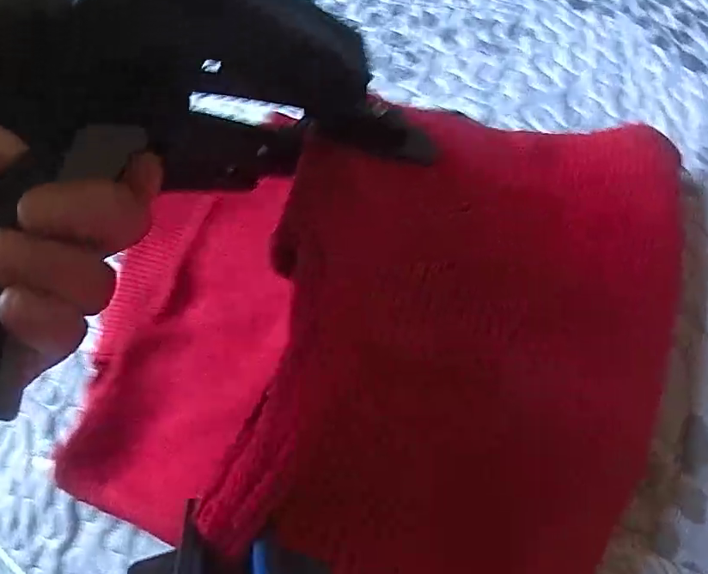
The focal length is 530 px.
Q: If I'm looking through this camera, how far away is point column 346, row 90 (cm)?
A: About 16.4 cm from the camera.
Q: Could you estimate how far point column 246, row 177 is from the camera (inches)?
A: Around 8.6 in.
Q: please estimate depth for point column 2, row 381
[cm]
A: I'd say 10.5 cm.
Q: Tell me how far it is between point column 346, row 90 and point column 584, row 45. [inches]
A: My estimate is 11.8 in.
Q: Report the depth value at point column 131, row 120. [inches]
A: It's 5.4 in away.
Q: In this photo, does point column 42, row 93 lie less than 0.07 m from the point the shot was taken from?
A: no
